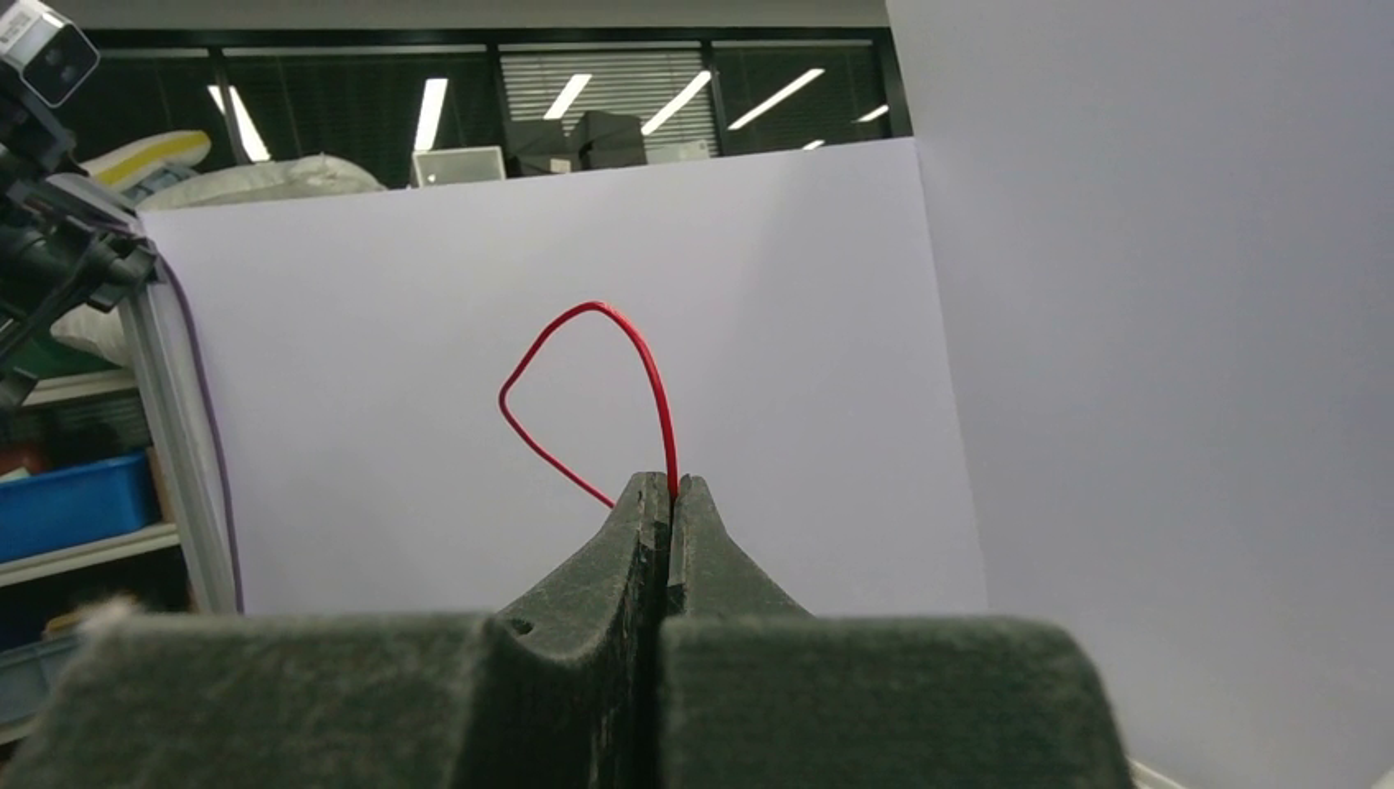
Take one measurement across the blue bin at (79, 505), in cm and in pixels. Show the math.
Physical span: about 18.7 cm
Edges: (65, 470), (81, 542)
Span in the image = sqrt((81 - 65)^2 + (542 - 470)^2) = 74 px
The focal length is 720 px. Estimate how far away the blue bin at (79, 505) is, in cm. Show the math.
Distance = focal length * physical span / span in the image = 720 * 18.7 / 74 = 181.9 cm
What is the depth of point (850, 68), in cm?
321.5
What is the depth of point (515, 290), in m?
0.89
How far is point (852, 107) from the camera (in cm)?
322.9
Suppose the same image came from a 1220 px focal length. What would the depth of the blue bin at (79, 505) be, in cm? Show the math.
Distance = focal length * physical span / span in the image = 1220 * 18.7 / 74 = 308.3 cm
